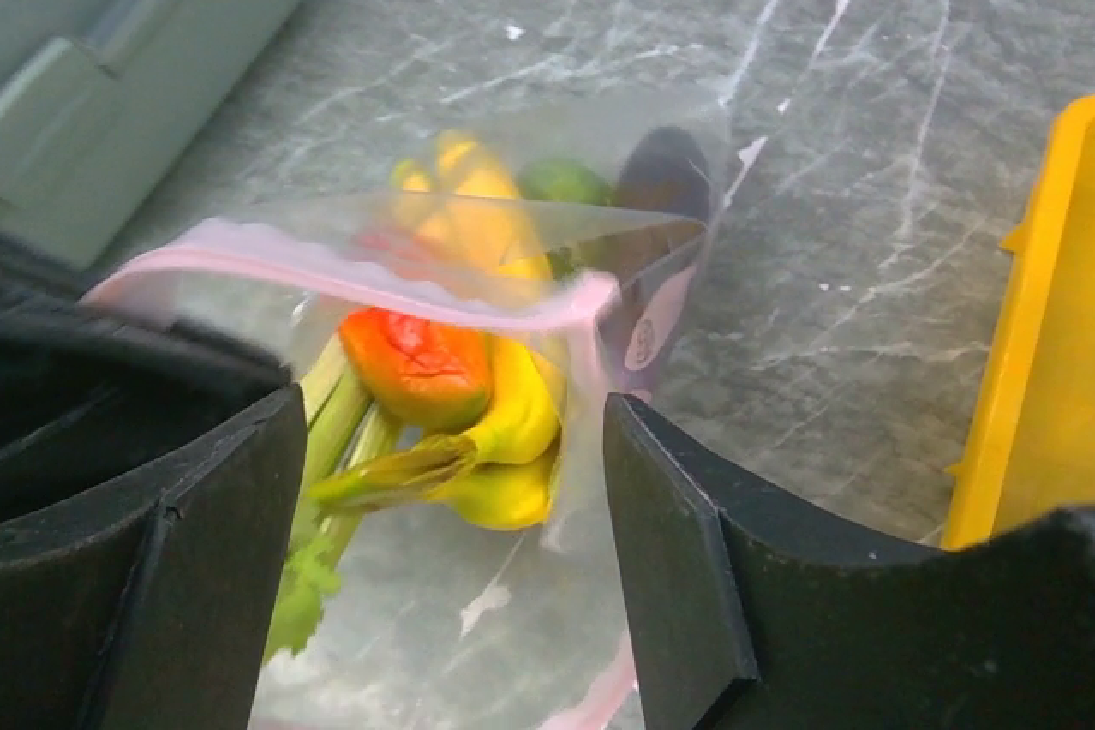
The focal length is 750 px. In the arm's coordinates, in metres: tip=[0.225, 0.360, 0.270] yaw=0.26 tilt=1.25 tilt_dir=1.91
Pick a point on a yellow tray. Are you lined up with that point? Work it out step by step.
Yellow tray: pixel (1083, 425)
Spot straight below the gripper: (586, 529)
Error right in the picture ≈ 0.241 m
Error up in the picture ≈ 0.043 m
Picture right, in the arm's axes = (cos(yaw), sin(yaw)) = (cos(0.26), sin(0.26)) = (0.966, 0.257)
Picture up, in the arm's axes = (-sin(yaw), cos(yaw)) = (-0.257, 0.966)
Move = error right · picture right + error up · picture up = 0.241 · (0.966, 0.257) + 0.043 · (-0.257, 0.966) = (0.222, 0.103) m
New position = tip + move = (0.225, 0.360) + (0.222, 0.103) = (0.447, 0.463) m
Length of the move = √(0.222² + 0.103²) = 0.245 m
Lined up (within 0.02 m)? 0.245 ≥ 0.02, so no
